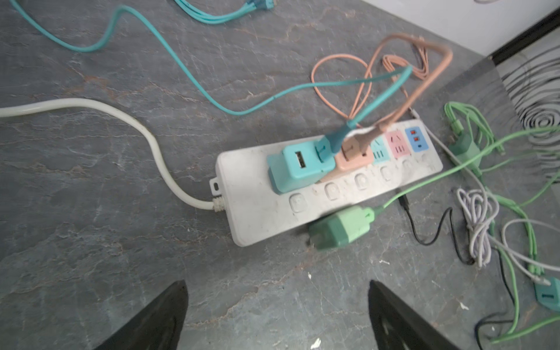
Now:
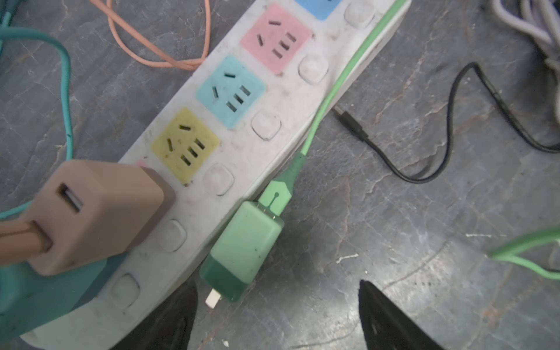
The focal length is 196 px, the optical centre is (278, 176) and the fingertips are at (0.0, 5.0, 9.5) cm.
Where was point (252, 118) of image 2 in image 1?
[382, 166]
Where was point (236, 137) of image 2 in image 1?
[373, 169]
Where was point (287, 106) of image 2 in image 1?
[395, 173]
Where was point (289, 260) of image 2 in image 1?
[358, 247]
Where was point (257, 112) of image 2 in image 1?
[384, 166]
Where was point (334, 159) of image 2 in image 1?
[391, 210]
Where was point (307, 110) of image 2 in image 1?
[402, 180]
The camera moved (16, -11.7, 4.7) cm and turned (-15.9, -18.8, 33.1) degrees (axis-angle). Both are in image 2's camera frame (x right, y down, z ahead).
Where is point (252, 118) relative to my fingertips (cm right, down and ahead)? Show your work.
Same point in image 1: (382, 166)
Lens distortion: small
With the camera's turn undone = (382, 166) rotated by (15.9, 18.8, -33.1) degrees = (449, -3)
Disparity in x = 449 - 252 = 197 px
Pixels from centre = 449 - 278 = 171 px
Depth = (focal length × move right - pixels from centre × move ahead) / disparity = (196 × 16 - 171 × 4.7) / 197 = (3136 - 803.7) / 197 = 2332.3 / 197 = 11.8 cm
Right of the camera ≈ -1.6 cm
Down from the camera ≈ -3.3 cm
From the fingertips = (right, down, depth) - fingertips = (-1.6, -3.3, 11.8) - (0.0, 5.0, 9.5) = (-1.6, -8.3, 2.3) cm
Would closing now pinch that exact spot? no
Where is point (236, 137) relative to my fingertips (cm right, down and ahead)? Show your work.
Same point in image 1: (373, 169)
Lens distortion: small
With the camera's turn undone = (373, 169) rotated by (15.9, 18.8, -33.1) degrees = (437, 11)
Disparity in x = 437 - 236 = 201 px
Pixels from centre = 437 - 278 = 159 px
Depth = (focal length × move right - pixels from centre × move ahead) / disparity = (196 × 16 - 159 × 4.7) / 201 = (3136 - 747.3) / 201 = 2388.7 / 201 = 11.9 cm
Right of the camera ≈ -2.5 cm
Down from the camera ≈ -2.2 cm
From the fingertips = (right, down, depth) - fingertips = (-2.5, -2.2, 11.9) - (0.0, 5.0, 9.5) = (-2.5, -7.2, 2.4) cm
Would closing now pinch that exact spot? no
